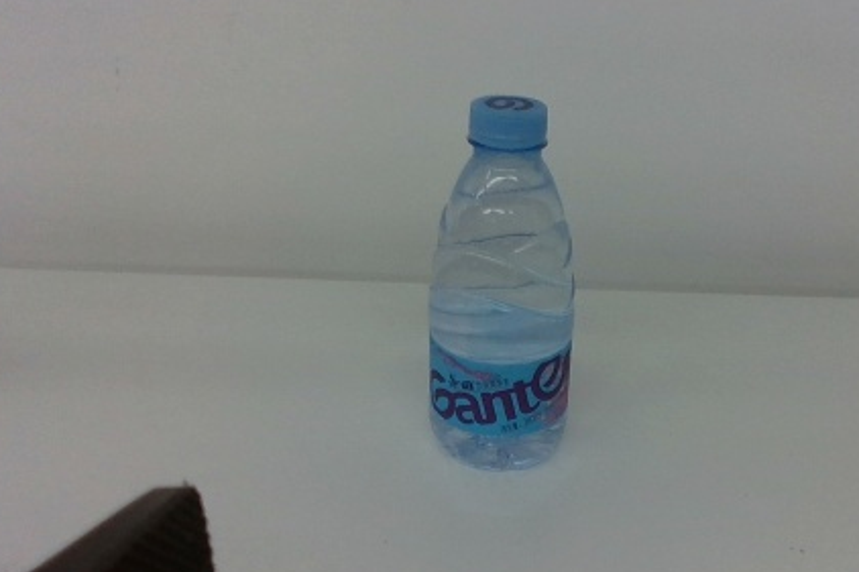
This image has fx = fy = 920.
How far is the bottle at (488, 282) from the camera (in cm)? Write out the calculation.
Real span ≈ 6.2 cm
Endpoints: (432, 282), (573, 282)
Span in the image = 573 − 432 = 141 px
Distance from the camera = focal length × real span / span in the image = 920 × 6.2 / 141 = 40.5 cm
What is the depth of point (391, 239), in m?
0.659
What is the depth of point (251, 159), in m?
0.627
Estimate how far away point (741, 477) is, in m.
0.449
